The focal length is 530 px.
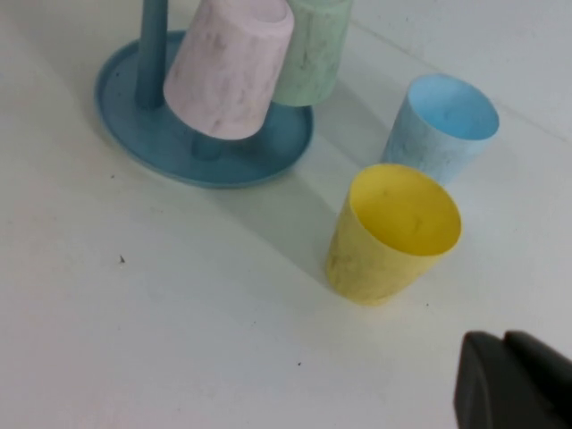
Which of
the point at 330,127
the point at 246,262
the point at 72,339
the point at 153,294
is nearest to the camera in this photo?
the point at 72,339

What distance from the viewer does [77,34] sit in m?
0.496

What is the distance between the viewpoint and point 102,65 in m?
0.472

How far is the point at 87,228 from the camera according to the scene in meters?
0.378

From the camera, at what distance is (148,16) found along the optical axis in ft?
1.314

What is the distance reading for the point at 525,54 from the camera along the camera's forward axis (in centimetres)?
55.2

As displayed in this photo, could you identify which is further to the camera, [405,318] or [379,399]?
[405,318]

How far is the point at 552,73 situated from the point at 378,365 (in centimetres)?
37.5

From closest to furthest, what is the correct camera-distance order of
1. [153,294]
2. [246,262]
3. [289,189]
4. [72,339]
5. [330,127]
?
[72,339] → [153,294] → [246,262] → [289,189] → [330,127]

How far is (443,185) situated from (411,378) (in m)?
0.172

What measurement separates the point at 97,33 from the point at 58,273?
10.26 inches

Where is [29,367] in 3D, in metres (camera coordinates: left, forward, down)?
(0.145, 0.313, 0.080)

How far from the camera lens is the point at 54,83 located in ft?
1.487

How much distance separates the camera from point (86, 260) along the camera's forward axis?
36.3 cm

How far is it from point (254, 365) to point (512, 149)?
1.217ft

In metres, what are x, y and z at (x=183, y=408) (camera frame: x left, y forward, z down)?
(0.058, 0.320, 0.107)

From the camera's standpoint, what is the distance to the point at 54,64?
18.35 inches

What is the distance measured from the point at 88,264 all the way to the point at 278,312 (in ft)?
0.434

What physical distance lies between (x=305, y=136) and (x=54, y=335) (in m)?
0.269

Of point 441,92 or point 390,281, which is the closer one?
point 390,281

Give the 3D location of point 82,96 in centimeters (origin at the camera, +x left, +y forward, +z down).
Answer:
(16.6, 45.3, -11.0)

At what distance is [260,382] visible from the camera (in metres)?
0.341
